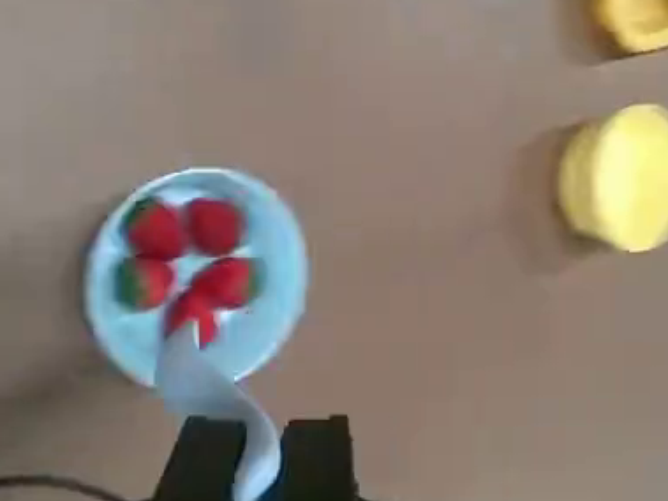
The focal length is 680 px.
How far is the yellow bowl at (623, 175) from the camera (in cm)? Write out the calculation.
Real span ≈ 11.2 cm
Edges: (622, 108), (622, 251)
Span in pixels = 251 - 108 = 143 px
Distance from the camera = focal length × real span / span in pixels = 680 × 11.2 / 143 = 53.3 cm
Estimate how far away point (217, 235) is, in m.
0.372
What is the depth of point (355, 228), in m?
0.464
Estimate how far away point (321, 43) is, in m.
0.438
